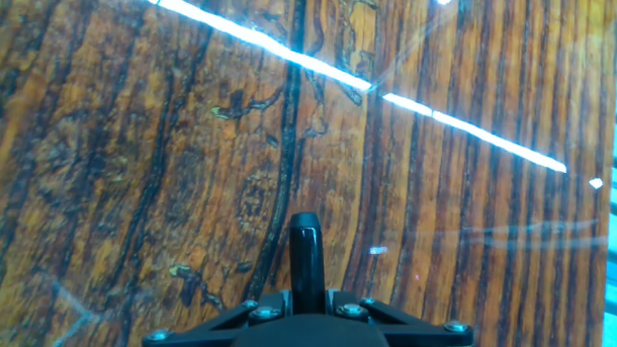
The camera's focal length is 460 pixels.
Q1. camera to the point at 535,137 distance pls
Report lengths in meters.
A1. 0.37 meters.

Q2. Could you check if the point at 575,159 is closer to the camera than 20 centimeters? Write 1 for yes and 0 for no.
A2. 0

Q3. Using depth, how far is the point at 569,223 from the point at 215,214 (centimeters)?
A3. 28 centimeters.

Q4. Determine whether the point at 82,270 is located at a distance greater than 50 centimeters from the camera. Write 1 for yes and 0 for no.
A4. 0

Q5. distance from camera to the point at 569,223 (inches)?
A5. 14 inches.

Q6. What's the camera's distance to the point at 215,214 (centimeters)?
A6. 29 centimeters.

